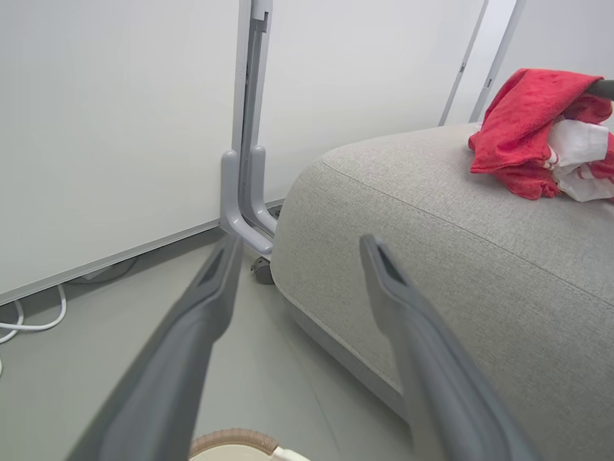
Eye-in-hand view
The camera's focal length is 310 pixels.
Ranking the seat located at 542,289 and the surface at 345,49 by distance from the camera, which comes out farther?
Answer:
The surface at 345,49 is farther.
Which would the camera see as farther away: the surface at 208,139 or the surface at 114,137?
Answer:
The surface at 208,139 is farther.
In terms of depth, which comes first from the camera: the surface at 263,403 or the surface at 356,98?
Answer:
Should be the surface at 263,403.
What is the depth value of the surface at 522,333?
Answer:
Close to 272 millimetres.
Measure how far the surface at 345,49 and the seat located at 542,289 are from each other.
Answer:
About 703 millimetres apart.
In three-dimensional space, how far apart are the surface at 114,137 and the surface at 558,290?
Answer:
I'd say 588 millimetres.
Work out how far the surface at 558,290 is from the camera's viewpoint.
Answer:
I'd say 262 millimetres.
